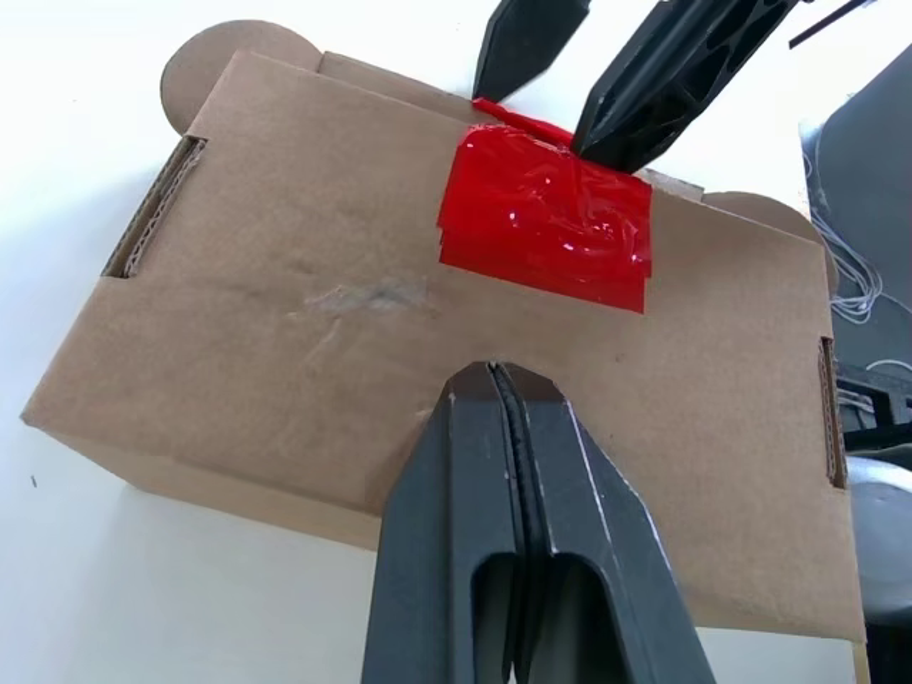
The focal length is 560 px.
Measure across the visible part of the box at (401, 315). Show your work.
True span ≈ 14.8 cm
Endpoints: (122, 241), (838, 432)
Apparent span = √((838 − 122)² + (432 − 241)²) = 741 px
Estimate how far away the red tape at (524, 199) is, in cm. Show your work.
True span ≈ 4.8 cm
Endpoints: (449, 178), (649, 234)
Apparent span = √((649 − 449)² + (234 − 178)²) = 208 px
Depth = focal length × true span / apparent span = 560 × 4.8 / 208 = 12.9 cm
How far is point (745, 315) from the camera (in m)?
0.126
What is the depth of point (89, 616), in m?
0.118
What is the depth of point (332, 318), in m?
0.104
